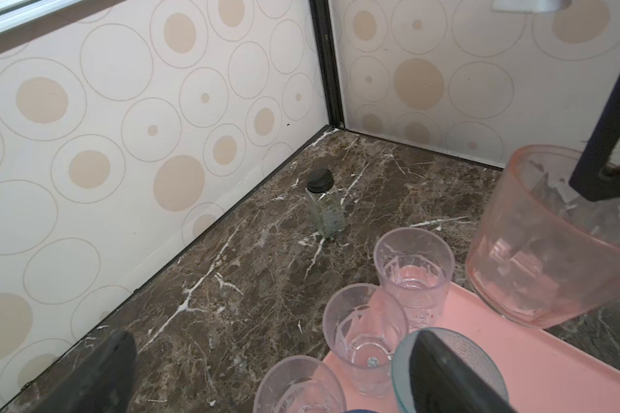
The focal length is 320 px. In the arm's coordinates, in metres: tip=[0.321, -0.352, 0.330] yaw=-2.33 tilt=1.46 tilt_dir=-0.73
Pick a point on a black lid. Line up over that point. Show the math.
Black lid: at (318, 177)
Going straight down, the gripper lands: below the picture
Offset right in the picture ≈ 0.024 m
Offset up in the picture ≈ 0.347 m
Picture right, in the arm's axes = (cos(yaw), sin(yaw)) = (cos(-2.33), sin(-2.33)) = (-0.688, -0.725)
Picture up, in the arm's axes = (-sin(yaw), cos(yaw)) = (0.725, -0.688)
Move = offset right × picture right + offset up × picture up = 0.024 × (-0.688, -0.725) + 0.347 × (0.725, -0.688) = (0.235, -0.256) m
New position = tip + move = (0.321, -0.352) + (0.235, -0.256) = (0.556, -0.608) m
Distance to move = √(0.235² + (-0.256)²) = 0.348 m
Already lined up (within 0.02 m)? 0.348 ≥ 0.02, so no
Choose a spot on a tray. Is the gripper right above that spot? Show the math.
Tray: at (590, 408)
Going straight down, the gripper lands: below the picture
Offset right in the picture ≈ 0.223 m
Offset up in the picture ≈ 0.077 m
Picture right, in the arm's axes = (cos(yaw), sin(yaw)) = (cos(-2.33), sin(-2.33)) = (-0.688, -0.725)
Picture up, in the arm's axes = (-sin(yaw), cos(yaw)) = (0.725, -0.688)
Move = offset right × picture right + offset up × picture up = 0.223 × (-0.688, -0.725) + 0.077 × (0.725, -0.688) = (-0.098, -0.215) m
New position = tip + move = (0.321, -0.352) + (-0.098, -0.215) = (0.223, -0.567) m
Distance to move = √((-0.098)² + (-0.215)²) = 0.236 m
Lined up (within 0.02 m)? 0.236 ≥ 0.02, so no
